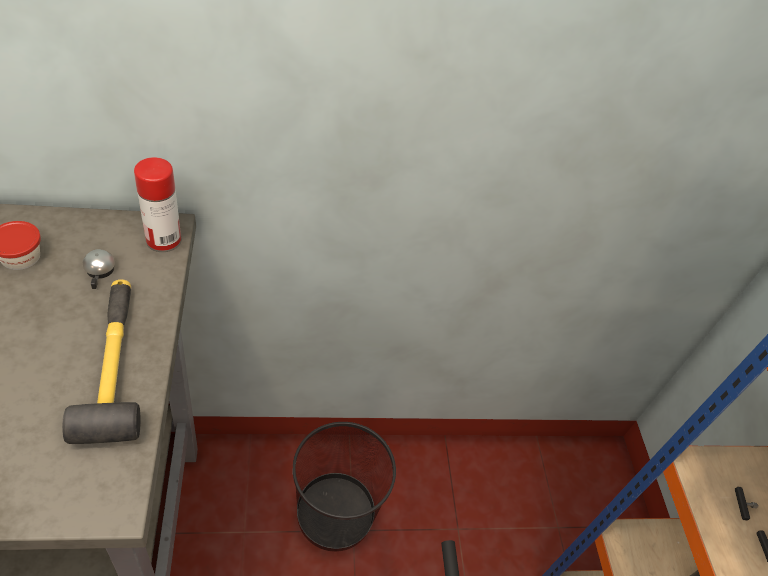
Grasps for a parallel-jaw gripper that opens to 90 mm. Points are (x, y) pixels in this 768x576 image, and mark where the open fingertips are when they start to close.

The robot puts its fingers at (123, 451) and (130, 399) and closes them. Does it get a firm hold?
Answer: Yes

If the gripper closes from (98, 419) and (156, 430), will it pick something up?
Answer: No

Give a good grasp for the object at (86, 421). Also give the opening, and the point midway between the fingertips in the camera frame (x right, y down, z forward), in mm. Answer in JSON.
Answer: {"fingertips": [[92, 454], [107, 400]], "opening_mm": 89, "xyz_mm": [-419, 205, 1005]}

